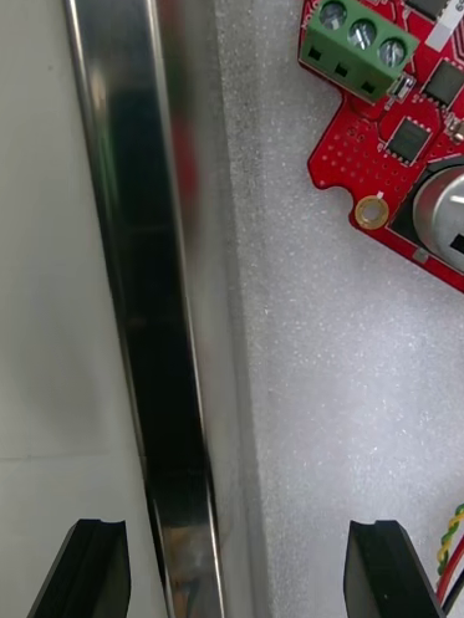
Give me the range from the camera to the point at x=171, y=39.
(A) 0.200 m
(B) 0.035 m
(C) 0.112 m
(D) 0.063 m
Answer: (D)
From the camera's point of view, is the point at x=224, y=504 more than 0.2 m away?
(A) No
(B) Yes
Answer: (A)
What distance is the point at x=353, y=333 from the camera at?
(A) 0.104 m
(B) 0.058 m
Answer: (A)
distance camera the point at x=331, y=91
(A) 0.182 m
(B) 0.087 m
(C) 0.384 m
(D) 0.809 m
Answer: (B)
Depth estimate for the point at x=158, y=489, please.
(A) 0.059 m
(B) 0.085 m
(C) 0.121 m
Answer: (B)
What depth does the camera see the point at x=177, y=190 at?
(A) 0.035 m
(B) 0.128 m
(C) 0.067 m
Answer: (C)
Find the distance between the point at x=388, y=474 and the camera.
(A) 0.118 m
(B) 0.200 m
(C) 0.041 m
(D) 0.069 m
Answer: (A)
